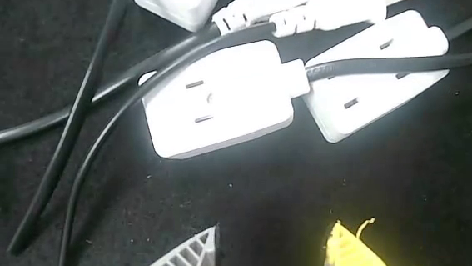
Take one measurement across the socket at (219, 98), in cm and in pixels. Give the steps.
Actual size ≈ 5.5 cm
Edges: (146, 119), (299, 76)
Size in pixels = √((299 - 146)² + (119 - 76)²) = 159 px
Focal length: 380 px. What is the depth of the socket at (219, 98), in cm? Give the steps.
Distance = focal length · actual size / size in pixels = 380 · 5.5 / 159 = 13.1 cm
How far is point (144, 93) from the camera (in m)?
0.131
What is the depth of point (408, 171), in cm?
15.6
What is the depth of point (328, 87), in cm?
13.3
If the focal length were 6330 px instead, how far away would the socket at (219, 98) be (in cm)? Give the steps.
Distance = focal length · actual size / size in pixels = 6330 · 5.5 / 159 = 219.0 cm
